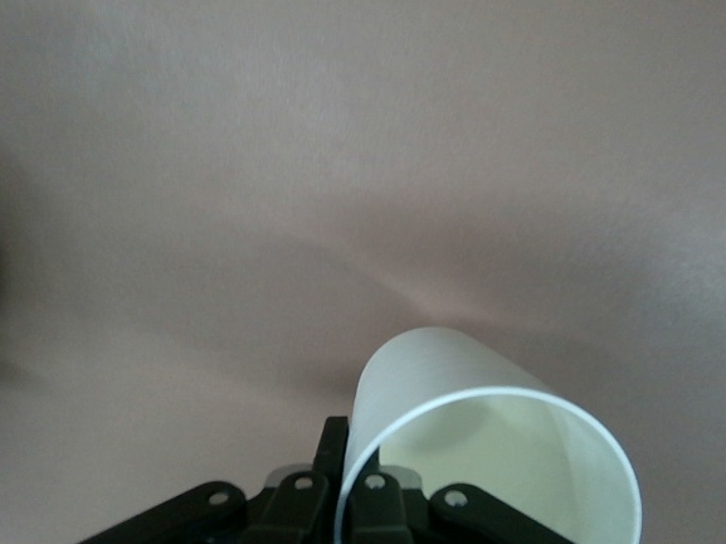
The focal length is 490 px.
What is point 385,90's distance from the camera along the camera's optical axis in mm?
210

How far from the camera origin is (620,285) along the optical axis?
0.216 metres

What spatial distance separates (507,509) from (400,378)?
0.049 metres

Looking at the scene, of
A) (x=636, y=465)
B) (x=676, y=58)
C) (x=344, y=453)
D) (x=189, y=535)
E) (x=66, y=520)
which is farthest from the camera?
(x=66, y=520)

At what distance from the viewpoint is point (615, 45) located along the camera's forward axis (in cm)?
19.8

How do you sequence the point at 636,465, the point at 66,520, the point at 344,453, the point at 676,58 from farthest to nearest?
the point at 66,520 > the point at 636,465 > the point at 676,58 > the point at 344,453

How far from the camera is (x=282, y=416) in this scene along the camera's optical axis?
0.243 meters

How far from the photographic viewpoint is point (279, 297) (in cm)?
23.2

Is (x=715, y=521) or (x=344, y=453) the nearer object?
(x=344, y=453)

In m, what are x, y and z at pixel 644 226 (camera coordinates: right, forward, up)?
(0.124, 0.210, 0.020)

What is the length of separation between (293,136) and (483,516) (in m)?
0.170

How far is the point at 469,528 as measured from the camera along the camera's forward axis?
10.0 cm

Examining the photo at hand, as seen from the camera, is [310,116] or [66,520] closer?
[310,116]

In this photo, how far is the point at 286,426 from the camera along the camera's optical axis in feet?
0.800

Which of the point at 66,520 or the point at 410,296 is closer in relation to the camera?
the point at 410,296

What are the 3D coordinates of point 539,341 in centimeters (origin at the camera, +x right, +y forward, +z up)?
(8.2, 22.4, -3.3)

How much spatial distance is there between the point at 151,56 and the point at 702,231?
0.833 ft

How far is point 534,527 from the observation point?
0.329ft

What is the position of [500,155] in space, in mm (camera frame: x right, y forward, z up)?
(60, 210, 51)

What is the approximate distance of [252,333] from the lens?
0.775ft

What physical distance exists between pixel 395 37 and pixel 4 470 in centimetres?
29.5

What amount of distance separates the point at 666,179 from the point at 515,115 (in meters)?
0.071

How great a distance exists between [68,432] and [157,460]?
0.049 m
